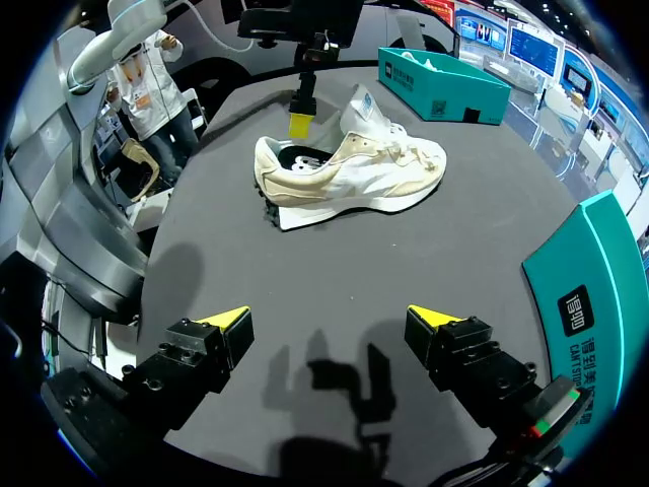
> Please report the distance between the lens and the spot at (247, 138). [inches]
18.4
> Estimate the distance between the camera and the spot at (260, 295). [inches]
9.8
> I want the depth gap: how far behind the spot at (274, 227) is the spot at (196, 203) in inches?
2.1
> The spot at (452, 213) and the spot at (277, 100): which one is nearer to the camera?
spot at (452, 213)
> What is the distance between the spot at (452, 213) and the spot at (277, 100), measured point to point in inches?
24.3
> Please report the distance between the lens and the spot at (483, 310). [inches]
8.0
